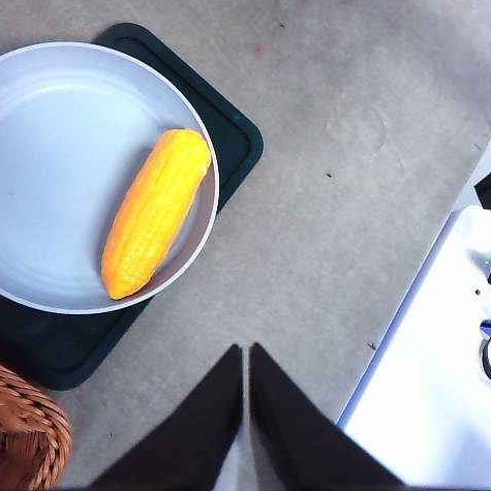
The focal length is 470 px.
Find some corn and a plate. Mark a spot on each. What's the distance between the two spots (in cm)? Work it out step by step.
Corn: pixel (156, 212), depth ≈ 34.0 cm
Plate: pixel (22, 160), depth ≈ 36.1 cm
Gap across the image ≈ 11.4 cm
Depth gap = 36.1 - 34.0 = 2.1 cm
Distance = √(gap across the image² + depth gap²) = √(11.4² + 2.1²) = 11.6 cm
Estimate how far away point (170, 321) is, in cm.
37.9
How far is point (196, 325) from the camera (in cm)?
38.5
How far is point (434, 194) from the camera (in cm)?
48.4
